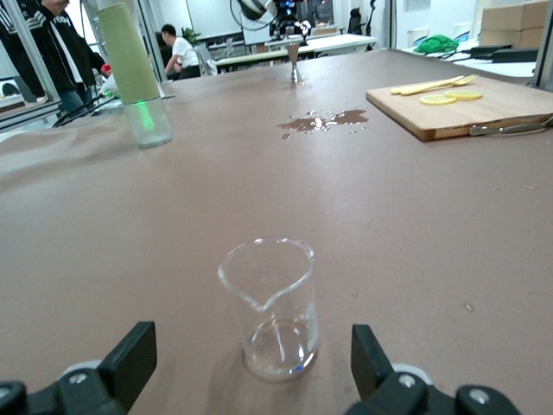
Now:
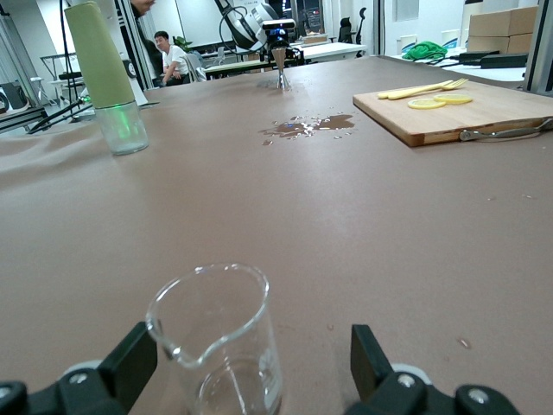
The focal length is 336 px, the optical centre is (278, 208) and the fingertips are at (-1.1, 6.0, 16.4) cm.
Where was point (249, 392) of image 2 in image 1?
[289, 343]
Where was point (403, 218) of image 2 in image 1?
[416, 206]
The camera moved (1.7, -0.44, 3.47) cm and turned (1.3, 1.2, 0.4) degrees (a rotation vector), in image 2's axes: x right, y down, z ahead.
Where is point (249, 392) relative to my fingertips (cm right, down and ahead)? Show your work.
Same point in image 1: (289, 343)
Lens distortion: small
With the camera's turn undone = (289, 343) rotated by (-1.3, -1.2, -0.4) degrees = (283, 352)
Disparity in y = 352 - 392 = -40 px
Pixels from centre = 352 - 208 = 144 px
Depth = (focal length * move down - pixels from centre * move ahead) / disparity = (336 * (-0.44) - 144 * 3.47) / (-40) = (-147.84 - 499.68) / (-40) = -647.52 / (-40) = 16.2 cm
Right of the camera = (x - centre x) * depth / focal length = (249 - 278) * 16.2 / 336 = -1.4 cm
Down from the camera = (y - centre y) * depth / focal length = (392 - 208) * 16.2 / 336 = 8.9 cm
From the fingertips = (right, down, depth) - fingertips = (-1.4, 8.9, 16.2) - (-1.1, 6.0, 16.4) = (-0.3, 2.9, -0.2) cm
Between the fingers? no
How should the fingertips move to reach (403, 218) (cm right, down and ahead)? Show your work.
Same point in image 1: (416, 206)
Lens distortion: small
With the camera's turn undone = (416, 206) rotated by (-1.3, -1.2, -0.4) degrees = (408, 213)
Disparity in x = 408 - 403 = 5 px, too small to triangulate
Estimated depth ~ 27.4 cm
Right of the camera = (x - centre x) * depth / focal length = (403 - 278) * 27.4 / 336 = 10.2 cm
Down from the camera = (y - centre y) * depth / focal length = (218 - 208) * 27.4 / 336 = 0.8 cm
From the fingertips = (right, down, depth) - fingertips = (10.2, 0.8, 27.4) - (-1.1, 6.0, 16.4) = (11.3, -5.2, 11.0) cm
Between the fingers? no
